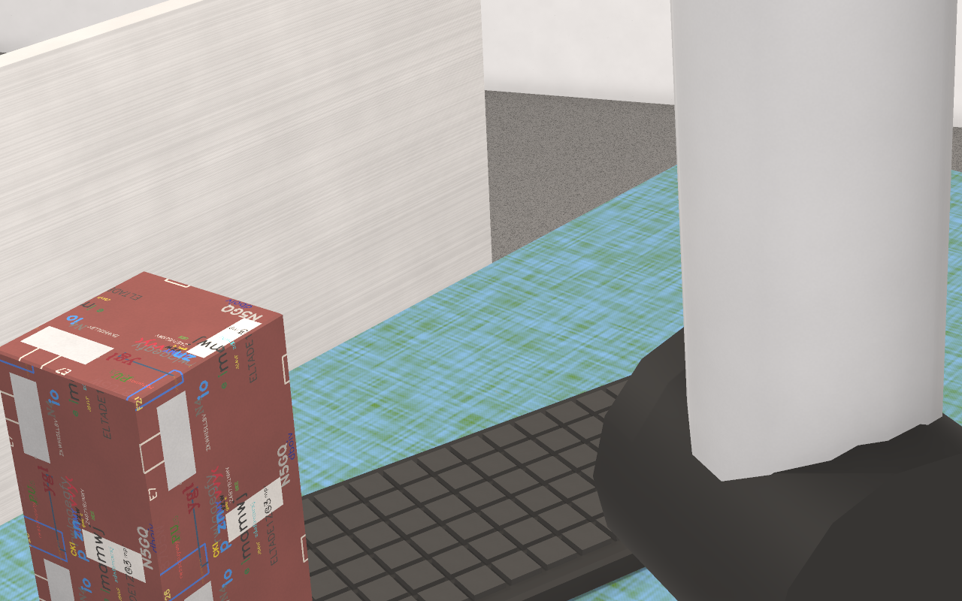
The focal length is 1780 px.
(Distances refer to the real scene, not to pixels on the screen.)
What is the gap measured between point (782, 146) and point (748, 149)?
1.0cm

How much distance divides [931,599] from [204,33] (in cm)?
81.4

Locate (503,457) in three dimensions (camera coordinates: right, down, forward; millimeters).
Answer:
(11, 76, 865)

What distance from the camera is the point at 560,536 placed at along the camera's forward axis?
2.649ft

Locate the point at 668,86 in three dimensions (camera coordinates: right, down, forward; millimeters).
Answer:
(317, -362, 3019)

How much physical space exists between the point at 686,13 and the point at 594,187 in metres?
2.238

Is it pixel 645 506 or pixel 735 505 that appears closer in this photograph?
pixel 735 505

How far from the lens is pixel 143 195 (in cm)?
123.3

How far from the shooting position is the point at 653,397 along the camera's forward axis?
1.948 ft

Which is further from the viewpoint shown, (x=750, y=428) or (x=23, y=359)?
(x=23, y=359)

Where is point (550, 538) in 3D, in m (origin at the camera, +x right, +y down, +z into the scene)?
(0.031, 0.107, 0.806)

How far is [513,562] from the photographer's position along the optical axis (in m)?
0.786

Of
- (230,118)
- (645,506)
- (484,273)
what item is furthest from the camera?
(230,118)

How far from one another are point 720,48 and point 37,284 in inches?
31.03

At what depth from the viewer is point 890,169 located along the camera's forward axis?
49.1cm

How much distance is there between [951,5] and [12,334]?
82.3 centimetres

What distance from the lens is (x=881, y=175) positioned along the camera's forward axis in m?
0.492

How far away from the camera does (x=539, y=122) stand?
2984 mm

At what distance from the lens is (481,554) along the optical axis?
79.3 centimetres

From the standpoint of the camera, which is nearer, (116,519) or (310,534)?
(116,519)

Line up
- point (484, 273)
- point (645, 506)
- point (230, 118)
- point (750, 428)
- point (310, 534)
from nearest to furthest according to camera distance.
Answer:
point (750, 428)
point (645, 506)
point (310, 534)
point (484, 273)
point (230, 118)

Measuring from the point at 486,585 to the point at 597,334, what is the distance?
26.8 centimetres

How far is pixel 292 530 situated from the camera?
0.661m
